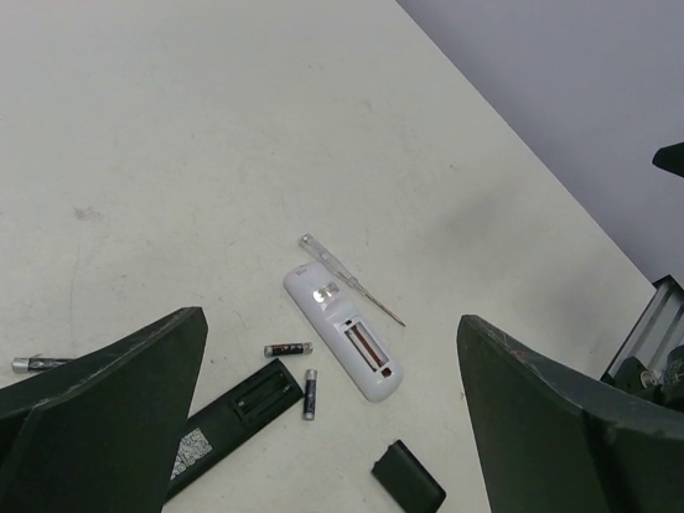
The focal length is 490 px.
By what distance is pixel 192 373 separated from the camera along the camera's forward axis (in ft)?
0.460

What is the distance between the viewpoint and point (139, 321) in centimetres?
38.9

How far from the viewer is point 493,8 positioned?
749 millimetres

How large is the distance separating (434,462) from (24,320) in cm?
35.4

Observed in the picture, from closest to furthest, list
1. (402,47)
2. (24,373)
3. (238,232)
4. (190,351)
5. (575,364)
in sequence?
(190,351), (24,373), (238,232), (575,364), (402,47)

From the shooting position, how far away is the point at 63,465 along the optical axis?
0.078m

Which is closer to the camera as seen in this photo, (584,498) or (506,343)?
(584,498)

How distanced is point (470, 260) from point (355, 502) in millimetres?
310

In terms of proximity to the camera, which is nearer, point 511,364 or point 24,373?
point 511,364

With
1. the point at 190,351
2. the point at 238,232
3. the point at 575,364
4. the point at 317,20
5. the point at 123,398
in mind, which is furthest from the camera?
the point at 317,20

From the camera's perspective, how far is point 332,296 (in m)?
0.451

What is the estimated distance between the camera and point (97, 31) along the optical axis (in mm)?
520

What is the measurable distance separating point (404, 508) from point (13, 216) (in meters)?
0.396

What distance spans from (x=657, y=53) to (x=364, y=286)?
1.654 ft

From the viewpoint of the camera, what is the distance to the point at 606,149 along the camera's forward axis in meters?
0.721

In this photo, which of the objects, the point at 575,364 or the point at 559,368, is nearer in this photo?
the point at 559,368

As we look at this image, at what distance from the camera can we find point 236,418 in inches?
14.49

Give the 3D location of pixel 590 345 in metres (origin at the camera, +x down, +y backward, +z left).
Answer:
(0.110, -0.597, -0.309)

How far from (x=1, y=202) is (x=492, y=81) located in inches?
27.74

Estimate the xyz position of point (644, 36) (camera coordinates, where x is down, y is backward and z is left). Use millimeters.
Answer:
(-286, -631, -395)

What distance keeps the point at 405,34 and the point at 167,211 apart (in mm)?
526

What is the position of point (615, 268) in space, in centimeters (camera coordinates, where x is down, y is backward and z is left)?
(1.7, -70.3, -39.9)

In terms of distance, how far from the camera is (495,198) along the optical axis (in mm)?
663
